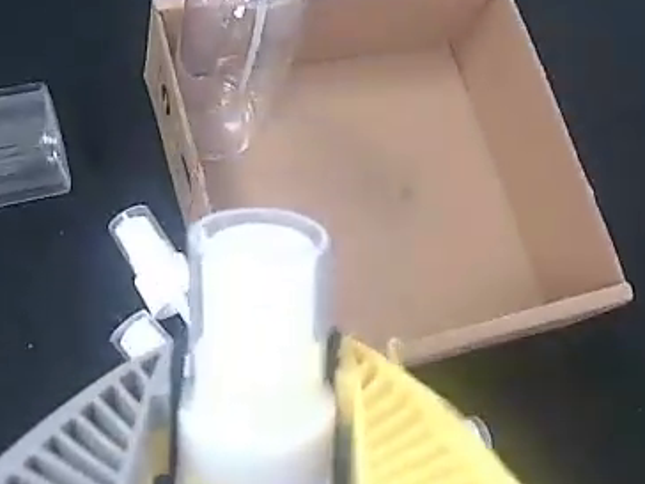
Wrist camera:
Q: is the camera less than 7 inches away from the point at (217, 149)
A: No.
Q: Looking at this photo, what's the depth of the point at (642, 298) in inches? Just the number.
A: 15.4
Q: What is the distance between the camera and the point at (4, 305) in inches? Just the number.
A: 11.9
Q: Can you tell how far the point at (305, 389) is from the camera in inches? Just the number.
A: 4.7
